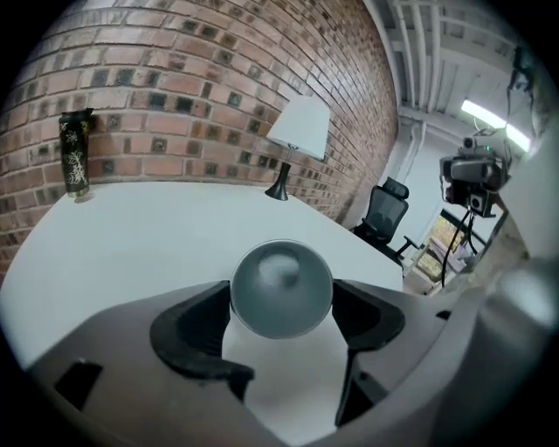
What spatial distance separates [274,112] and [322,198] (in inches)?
29.42

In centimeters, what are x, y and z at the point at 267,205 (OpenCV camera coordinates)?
(-3.8, -4.5, 40.4)

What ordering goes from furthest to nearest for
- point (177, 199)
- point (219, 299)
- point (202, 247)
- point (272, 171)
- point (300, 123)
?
point (272, 171), point (300, 123), point (177, 199), point (202, 247), point (219, 299)

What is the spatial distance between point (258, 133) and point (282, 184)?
0.706ft

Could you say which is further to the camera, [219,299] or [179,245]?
[179,245]

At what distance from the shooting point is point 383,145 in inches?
57.65

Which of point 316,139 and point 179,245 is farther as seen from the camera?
point 316,139

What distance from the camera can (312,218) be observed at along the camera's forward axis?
0.425 m

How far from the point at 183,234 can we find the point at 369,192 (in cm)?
268.0

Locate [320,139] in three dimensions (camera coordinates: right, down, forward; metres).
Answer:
(0.128, -0.259, 0.373)

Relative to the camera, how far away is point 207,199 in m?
0.314

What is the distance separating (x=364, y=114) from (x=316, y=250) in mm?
1207

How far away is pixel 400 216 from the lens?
121.1 cm

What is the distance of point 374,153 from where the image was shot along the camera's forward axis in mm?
1335

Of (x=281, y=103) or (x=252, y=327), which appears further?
(x=281, y=103)

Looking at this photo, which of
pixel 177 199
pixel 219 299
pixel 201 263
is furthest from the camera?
pixel 177 199

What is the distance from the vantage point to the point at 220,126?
341mm

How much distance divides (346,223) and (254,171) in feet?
6.281

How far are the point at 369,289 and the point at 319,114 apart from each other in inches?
18.42

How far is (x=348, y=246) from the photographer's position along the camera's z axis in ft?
1.080

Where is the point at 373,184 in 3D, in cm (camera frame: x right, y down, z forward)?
(172.1, -65.7, 209.2)

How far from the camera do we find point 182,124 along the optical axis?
269mm

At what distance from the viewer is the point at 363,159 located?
46.82 inches
